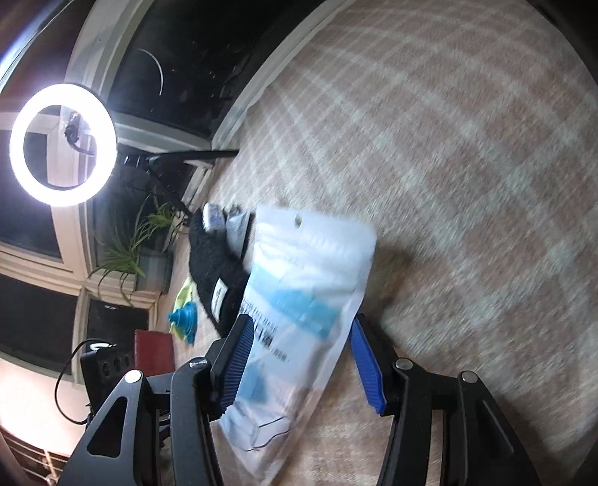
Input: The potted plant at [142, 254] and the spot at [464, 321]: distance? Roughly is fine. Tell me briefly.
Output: Straight line: 0.73 metres.
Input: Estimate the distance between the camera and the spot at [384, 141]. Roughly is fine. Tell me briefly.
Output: Looks like 0.13 metres.
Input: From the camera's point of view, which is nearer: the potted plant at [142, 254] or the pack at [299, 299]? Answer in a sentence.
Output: That would be the pack.
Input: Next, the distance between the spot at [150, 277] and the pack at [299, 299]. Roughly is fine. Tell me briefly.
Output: Close to 0.62 metres.
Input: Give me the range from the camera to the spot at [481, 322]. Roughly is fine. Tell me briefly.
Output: Maybe 0.07 metres.
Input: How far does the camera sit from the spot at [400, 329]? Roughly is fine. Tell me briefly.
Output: Somewhere near 0.10 metres.
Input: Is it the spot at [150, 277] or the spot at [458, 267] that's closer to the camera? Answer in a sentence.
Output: The spot at [458, 267] is closer.
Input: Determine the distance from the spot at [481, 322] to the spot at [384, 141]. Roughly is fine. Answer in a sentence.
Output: It comes to 0.12 metres.
